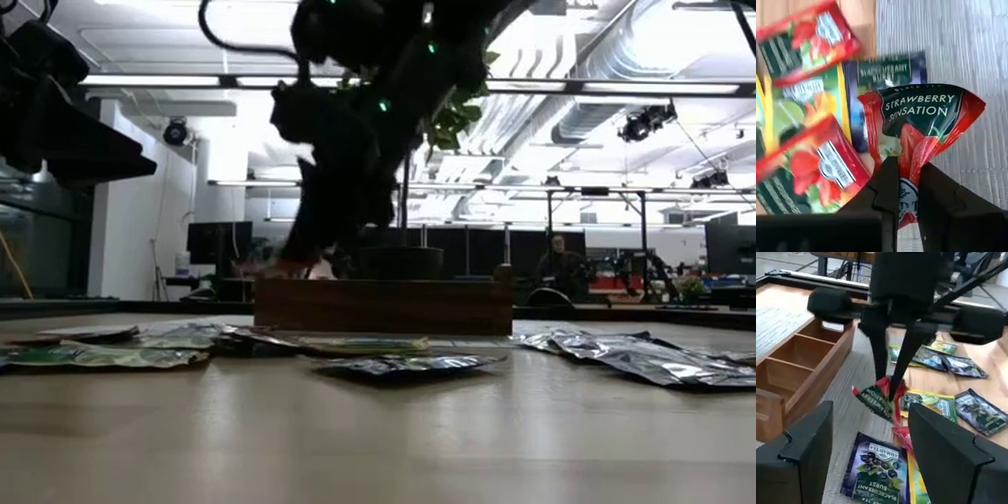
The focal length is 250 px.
<question>Find the distance between the wooden tray near x=785, y=370 and the camera.</question>
<answer>about 30.7 cm</answer>
<question>left shift needed to align gripper with the wooden tray near x=785, y=370? True or false?</question>
<answer>true</answer>
